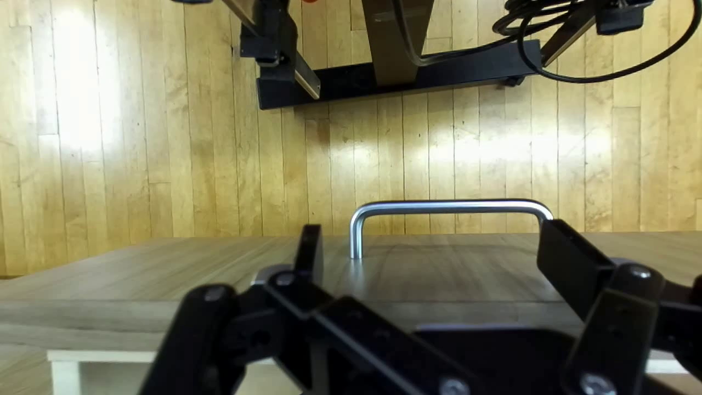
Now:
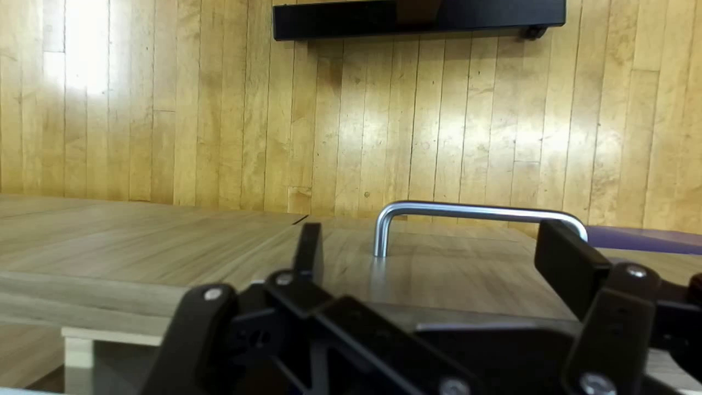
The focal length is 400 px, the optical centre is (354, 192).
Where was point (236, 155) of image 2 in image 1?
[232, 220]
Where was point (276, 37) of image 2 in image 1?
[261, 107]
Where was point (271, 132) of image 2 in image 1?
[265, 195]
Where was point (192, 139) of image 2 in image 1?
[188, 208]
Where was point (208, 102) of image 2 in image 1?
[201, 171]
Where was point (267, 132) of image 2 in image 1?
[262, 196]
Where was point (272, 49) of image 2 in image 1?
[259, 115]
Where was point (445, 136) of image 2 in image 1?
[435, 187]
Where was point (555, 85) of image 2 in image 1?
[540, 128]
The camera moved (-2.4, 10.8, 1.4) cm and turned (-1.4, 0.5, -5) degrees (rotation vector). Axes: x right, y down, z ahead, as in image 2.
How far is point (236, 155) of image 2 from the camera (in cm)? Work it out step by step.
In image 1: (232, 220)
Lens distortion: small
Without the rotation = (232, 220) rotated by (1.4, -0.5, 5) degrees = (227, 199)
Parallax in y = 199 - 155 = 44 px
Pixels from centre = 199 - 192 = 7 px
Depth = (focal length * move down - pixels from centre * move ahead) / parallax = (400 * 10.8 - 7 * 1.4) / 44 = (4320 - 9.8) / 44 = 4310.2 / 44 = 98.0 cm
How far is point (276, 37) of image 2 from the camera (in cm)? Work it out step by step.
In image 1: (261, 107)
Lens distortion: small
Without the rotation = (261, 107) rotated by (1.4, -0.5, 5) degrees = (265, 89)
Parallax in y = 89 - 37 = 52 px
Pixels from centre = 89 - 192 = -103 px
Depth = (focal length * move down - pixels from centre * move ahead) / parallax = (400 * 10.8 - (-103) * 1.4) / 52 = (4320 - (-144.2)) / 52 = 4464.2 / 52 = 85.8 cm
